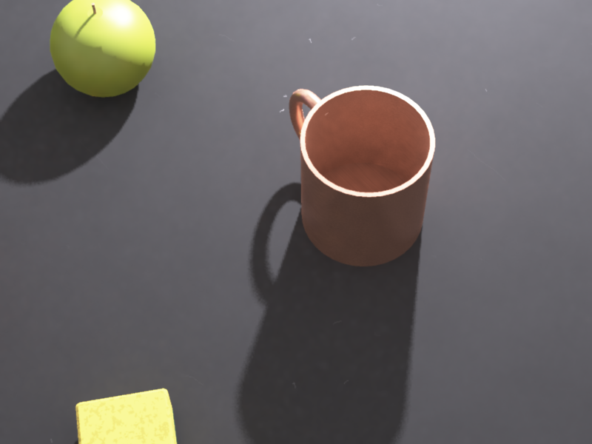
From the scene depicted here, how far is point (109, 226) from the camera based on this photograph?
859mm

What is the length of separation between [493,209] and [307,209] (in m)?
0.145

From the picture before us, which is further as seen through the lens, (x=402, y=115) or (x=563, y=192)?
(x=563, y=192)

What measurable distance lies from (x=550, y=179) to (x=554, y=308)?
0.109 meters

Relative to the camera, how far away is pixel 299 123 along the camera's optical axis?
0.855 meters

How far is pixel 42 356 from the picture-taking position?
2.646 feet

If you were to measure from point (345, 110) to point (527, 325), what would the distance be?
0.650ft

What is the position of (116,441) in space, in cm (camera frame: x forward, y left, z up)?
(73.7, 11.4, -14.0)

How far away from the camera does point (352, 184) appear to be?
871mm

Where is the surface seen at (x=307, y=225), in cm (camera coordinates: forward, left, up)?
(84.1, -0.8, -0.2)

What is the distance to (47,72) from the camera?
0.934 meters

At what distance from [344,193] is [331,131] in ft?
0.285

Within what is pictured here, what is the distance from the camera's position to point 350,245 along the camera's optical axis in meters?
0.816

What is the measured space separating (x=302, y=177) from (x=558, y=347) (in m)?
0.214

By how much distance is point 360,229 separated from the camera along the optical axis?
2.605 ft

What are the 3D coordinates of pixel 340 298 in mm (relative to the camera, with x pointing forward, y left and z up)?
(827, -31, -55)

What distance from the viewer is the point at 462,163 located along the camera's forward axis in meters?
0.884

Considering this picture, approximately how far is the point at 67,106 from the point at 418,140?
0.288 meters

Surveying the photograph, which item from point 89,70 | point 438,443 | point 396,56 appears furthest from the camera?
point 396,56

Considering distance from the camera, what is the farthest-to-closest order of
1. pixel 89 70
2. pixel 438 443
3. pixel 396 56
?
pixel 396 56
pixel 89 70
pixel 438 443

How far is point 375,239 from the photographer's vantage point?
807 mm

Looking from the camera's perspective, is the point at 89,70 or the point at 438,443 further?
the point at 89,70
